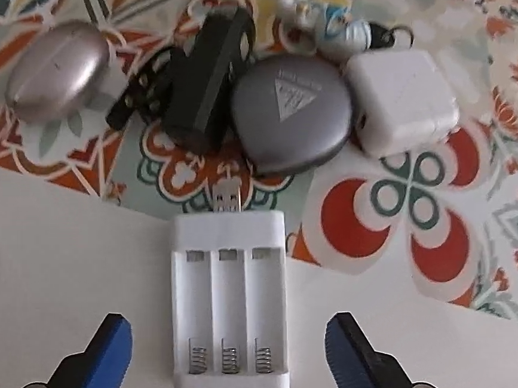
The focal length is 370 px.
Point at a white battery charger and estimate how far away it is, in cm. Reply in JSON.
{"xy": [229, 305], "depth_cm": 15.4}
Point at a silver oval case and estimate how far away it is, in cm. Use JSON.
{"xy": [59, 72], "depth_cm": 15.5}
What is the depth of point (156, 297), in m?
0.16
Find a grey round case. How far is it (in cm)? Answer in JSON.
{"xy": [291, 114], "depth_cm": 13.9}
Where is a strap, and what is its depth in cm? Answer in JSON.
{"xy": [207, 78], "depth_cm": 14.5}
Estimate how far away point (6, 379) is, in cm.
15.9
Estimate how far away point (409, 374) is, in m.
0.14
